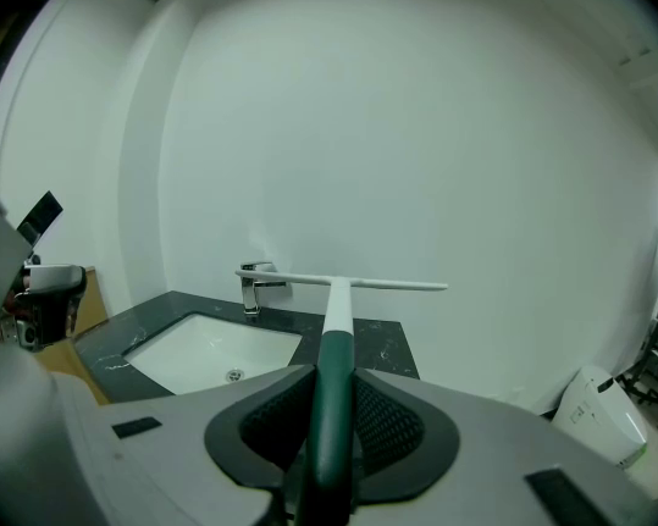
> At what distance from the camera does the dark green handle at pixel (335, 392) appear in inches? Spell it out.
four inches
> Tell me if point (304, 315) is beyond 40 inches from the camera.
no
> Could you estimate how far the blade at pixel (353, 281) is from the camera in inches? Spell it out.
seven inches
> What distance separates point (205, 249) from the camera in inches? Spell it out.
twenty-five inches
